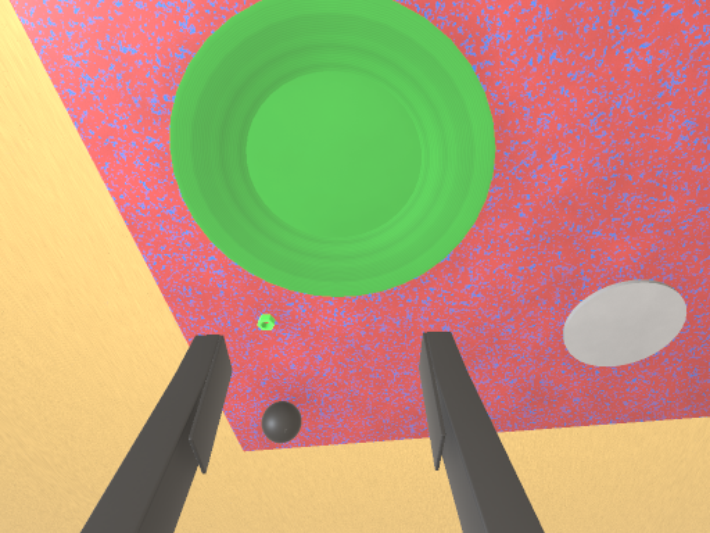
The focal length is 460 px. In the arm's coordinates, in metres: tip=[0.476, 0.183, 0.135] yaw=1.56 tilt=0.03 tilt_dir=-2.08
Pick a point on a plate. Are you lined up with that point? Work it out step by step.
Plate: at (332, 143)
Where the gripper would land: (343, 152)
Gap right in the picture ≈ -0.007 m
Gap up in the picture ≈ 0.006 m
Picture right, in the arm's axes = (cos(yaw), sin(yaw)) = (cos(1.56), sin(1.56)) = (0.011, 1.000)
Picture up, in the arm's axes = (-sin(yaw), cos(yaw)) = (-1.000, 0.011)
Move = gap right × picture right + gap up × picture up = -0.007 × (0.011, 1.000) + 0.006 × (-1.000, 0.011) = (-0.006, -0.007) m
New position = tip + move = (0.476, 0.183) + (-0.006, -0.007) = (0.470, 0.176) m
Length of the move = √((-0.006)² + (-0.007)²) = 0.009 m
Lined up (within 0.02 m)? 0.009 < 0.02, so yes
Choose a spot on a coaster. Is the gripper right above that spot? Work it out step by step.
Coaster: at (624, 322)
Where the gripper would land: (343, 152)
Gap right in the picture ≈ 0.238 m
Gap up in the picture ≈ -0.152 m
Picture right, in the arm's axes = (cos(yaw), sin(yaw)) = (cos(1.56), sin(1.56)) = (0.011, 1.000)
Picture up, in the arm's axes = (-sin(yaw), cos(yaw)) = (-1.000, 0.011)
Move = gap right × picture right + gap up × picture up = 0.238 × (0.011, 1.000) + (-0.152) × (-1.000, 0.011) = (0.155, 0.236) m
New position = tip + move = (0.476, 0.183) + (0.155, 0.236) = (0.631, 0.419) m
Length of the move = √(0.155² + 0.236²) = 0.282 m
Lined up (within 0.02 m)? 0.282 ≥ 0.02, so no
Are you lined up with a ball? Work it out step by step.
Ball: at (282, 422)
Where the gripper would land: (343, 152)
Gap right in the picture ≈ -0.063 m
Gap up in the picture ≈ -0.260 m
Picture right, in the arm's axes = (cos(yaw), sin(yaw)) = (cos(1.56), sin(1.56)) = (0.011, 1.000)
Picture up, in the arm's axes = (-sin(yaw), cos(yaw)) = (-1.000, 0.011)
Move = gap right × picture right + gap up × picture up = -0.063 × (0.011, 1.000) + (-0.260) × (-1.000, 0.011) = (0.259, -0.066) m
New position = tip + move = (0.476, 0.183) + (0.259, -0.066) = (0.735, 0.117) m
Length of the move = √(0.259² + (-0.066)²) = 0.267 m
Lined up (within 0.02 m)? 0.267 ≥ 0.02, so no
